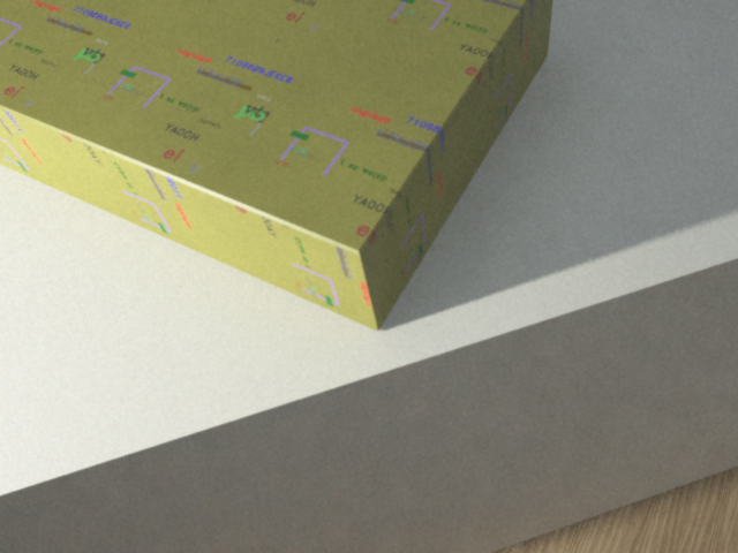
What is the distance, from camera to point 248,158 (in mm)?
232

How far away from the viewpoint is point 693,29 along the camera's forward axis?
305 mm

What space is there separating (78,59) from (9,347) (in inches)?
4.07

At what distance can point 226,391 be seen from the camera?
9.52 inches

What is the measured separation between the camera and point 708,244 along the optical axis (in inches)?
9.78

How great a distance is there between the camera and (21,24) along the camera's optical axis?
0.926ft

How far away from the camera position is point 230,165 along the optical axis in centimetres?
23.1

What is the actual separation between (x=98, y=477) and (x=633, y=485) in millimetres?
350

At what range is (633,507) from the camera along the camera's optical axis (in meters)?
0.509

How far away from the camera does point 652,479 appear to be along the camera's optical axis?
472mm

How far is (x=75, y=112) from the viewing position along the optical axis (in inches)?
9.95

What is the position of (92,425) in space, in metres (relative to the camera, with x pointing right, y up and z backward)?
(-0.088, -0.048, -0.241)

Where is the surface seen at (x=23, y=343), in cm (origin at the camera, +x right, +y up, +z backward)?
(-11.8, -2.3, -26.2)

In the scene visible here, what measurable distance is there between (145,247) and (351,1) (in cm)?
11.6

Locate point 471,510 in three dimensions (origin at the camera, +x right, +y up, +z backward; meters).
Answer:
(0.056, -0.128, -0.405)

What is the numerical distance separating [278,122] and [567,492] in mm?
301

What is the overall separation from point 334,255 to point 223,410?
6.5 cm
